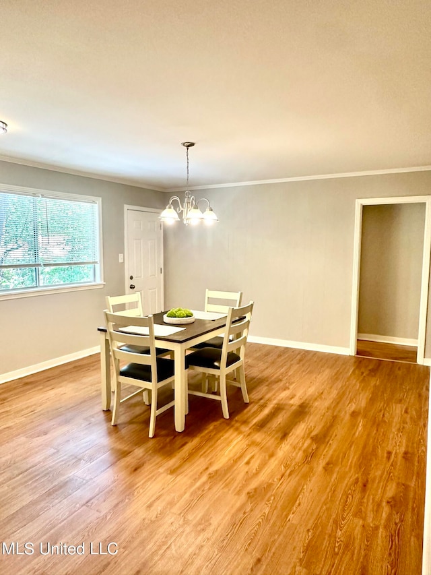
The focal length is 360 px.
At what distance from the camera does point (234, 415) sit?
10.6 feet

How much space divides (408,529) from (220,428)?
1.46 m

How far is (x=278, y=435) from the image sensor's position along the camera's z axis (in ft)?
9.46

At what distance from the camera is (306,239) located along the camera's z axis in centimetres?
515

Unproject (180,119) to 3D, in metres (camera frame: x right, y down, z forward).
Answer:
(-0.26, -1.25, 2.70)

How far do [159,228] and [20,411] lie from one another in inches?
146

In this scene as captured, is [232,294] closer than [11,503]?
No

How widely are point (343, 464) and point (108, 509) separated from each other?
1.56m

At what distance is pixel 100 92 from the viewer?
2213mm

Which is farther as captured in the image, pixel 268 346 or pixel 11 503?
pixel 268 346

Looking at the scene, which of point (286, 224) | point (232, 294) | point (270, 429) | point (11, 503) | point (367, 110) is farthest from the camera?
point (286, 224)

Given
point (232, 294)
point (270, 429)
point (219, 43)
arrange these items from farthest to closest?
point (232, 294)
point (270, 429)
point (219, 43)

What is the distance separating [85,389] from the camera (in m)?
3.78

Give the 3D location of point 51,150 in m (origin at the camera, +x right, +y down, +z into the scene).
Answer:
(-1.65, -1.37, 3.65)

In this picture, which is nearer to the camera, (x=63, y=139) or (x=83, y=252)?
(x=63, y=139)

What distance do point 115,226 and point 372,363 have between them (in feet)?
13.1

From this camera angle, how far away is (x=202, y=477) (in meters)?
2.36

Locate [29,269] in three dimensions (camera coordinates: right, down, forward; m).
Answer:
(-2.16, -0.20, 4.21)

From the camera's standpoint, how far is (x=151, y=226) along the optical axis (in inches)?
237

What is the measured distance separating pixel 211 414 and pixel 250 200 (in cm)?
338

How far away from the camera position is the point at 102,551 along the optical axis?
5.82 ft

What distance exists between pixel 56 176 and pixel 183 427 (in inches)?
132

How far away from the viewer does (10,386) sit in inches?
151
